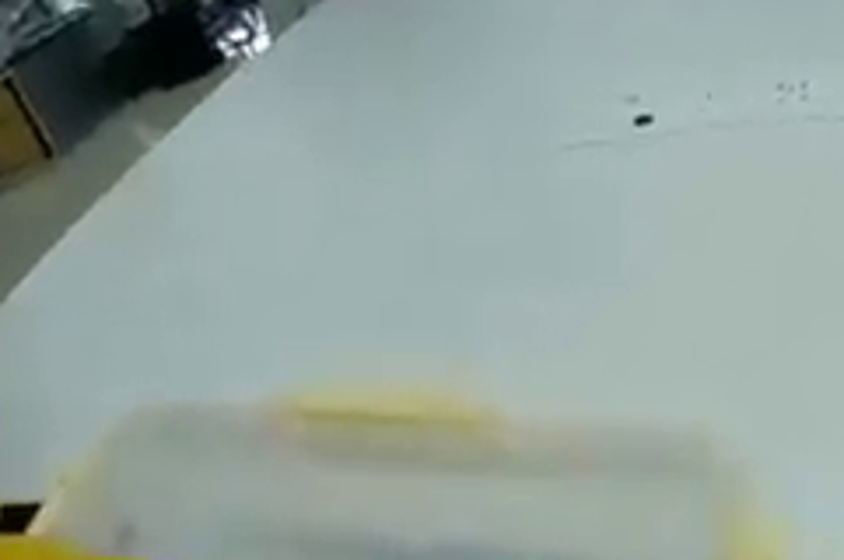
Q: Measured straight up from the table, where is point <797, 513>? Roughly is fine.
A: 0 centimetres.
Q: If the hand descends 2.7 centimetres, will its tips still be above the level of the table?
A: Yes.
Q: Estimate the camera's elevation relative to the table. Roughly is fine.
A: 18 centimetres.
